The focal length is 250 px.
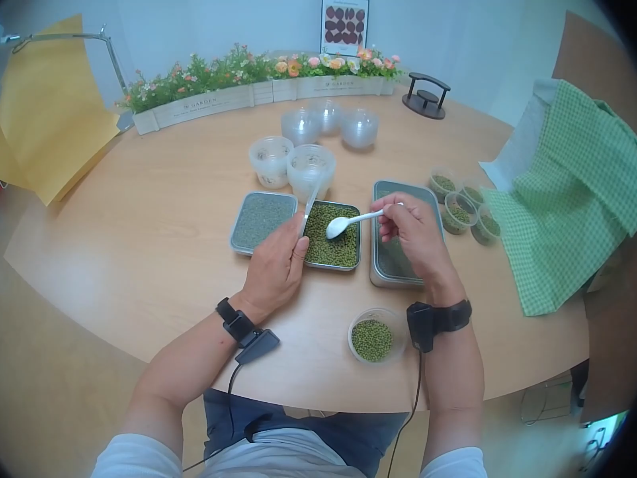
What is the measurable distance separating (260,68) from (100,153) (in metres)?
0.616

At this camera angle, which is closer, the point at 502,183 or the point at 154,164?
the point at 154,164

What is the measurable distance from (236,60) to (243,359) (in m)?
0.777

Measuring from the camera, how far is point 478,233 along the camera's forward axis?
0.490m

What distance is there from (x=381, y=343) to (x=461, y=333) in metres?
0.135

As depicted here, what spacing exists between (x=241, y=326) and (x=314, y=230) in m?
0.219

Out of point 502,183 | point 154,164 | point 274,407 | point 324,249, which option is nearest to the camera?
point 324,249

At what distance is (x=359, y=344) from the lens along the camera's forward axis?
0.363 meters

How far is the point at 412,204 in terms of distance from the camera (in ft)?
1.049

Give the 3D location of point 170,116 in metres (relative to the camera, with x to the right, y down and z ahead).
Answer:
(-0.477, -0.400, 0.619)

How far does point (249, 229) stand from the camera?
1.425 ft

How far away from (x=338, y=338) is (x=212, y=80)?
76.5cm

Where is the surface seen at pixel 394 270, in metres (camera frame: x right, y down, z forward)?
(0.135, 0.055, 0.417)

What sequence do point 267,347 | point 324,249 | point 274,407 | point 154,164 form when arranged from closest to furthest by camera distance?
point 267,347 < point 324,249 < point 274,407 < point 154,164

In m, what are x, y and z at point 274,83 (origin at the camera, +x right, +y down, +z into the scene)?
(-0.136, -0.513, 0.683)

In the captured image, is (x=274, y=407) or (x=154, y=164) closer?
(x=274, y=407)

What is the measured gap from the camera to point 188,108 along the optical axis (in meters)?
0.629

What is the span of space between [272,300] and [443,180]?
490 mm

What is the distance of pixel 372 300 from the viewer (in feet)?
1.360

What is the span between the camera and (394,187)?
0.486m

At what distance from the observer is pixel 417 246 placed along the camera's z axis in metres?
0.291

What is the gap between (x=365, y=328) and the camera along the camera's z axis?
38.1 centimetres

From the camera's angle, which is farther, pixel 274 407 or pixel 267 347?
pixel 274 407
